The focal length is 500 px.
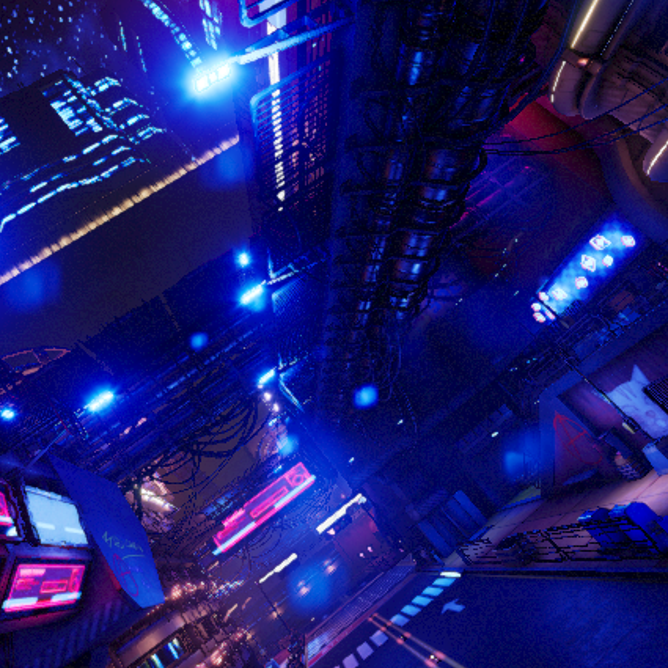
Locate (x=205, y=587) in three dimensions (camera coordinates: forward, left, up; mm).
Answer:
(38860, 10566, -20703)

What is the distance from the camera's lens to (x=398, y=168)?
44.3ft

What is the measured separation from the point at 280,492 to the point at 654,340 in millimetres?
43352

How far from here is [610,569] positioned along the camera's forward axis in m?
15.1

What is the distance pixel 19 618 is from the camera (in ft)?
35.2

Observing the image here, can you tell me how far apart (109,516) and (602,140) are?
108 feet

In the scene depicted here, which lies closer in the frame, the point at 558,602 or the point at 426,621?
the point at 558,602

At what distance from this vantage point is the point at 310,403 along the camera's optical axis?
1219 inches

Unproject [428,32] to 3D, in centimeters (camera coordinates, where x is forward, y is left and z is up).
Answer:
(1026, -171, 570)

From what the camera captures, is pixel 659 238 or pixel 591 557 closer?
pixel 591 557

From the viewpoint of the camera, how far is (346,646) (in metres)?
31.8

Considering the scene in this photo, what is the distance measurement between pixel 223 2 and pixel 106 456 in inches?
1648

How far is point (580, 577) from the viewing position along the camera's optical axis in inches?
654

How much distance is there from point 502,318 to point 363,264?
92.3ft

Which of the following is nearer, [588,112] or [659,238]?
[588,112]

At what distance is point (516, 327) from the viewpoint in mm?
41980

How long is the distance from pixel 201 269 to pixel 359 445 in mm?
18875

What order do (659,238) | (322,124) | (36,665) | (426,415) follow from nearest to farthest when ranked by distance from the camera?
(322,124) → (36,665) → (659,238) → (426,415)

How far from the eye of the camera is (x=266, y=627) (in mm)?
68632

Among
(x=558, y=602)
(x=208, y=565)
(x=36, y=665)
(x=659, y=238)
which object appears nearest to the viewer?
(x=36, y=665)

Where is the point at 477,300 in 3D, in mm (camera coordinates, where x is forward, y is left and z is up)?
(42825, -11278, 2526)

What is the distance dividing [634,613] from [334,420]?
23592mm

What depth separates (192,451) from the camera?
25.8 metres
